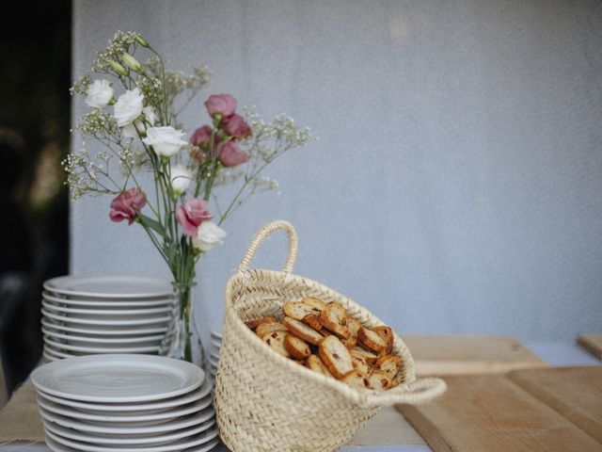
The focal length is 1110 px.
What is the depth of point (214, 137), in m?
1.744
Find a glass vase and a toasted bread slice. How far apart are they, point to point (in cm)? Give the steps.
Glass vase: at (184, 329), depth: about 172.7 cm
Toasted bread slice: at (336, 356), depth: about 145.9 cm
Offset in the image plane: about 22.8 cm
Depth offset = 172.7 - 145.9 = 26.8 cm
Straight-line distance = sqrt(offset in the image plane^2 + depth offset^2) = sqrt(22.8^2 + 26.8^2) = 35.2 cm
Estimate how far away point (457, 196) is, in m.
2.351
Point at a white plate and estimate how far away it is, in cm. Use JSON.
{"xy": [130, 429], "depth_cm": 147.5}
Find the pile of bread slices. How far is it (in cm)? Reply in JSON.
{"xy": [332, 343], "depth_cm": 147.4}
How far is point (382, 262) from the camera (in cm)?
234.2
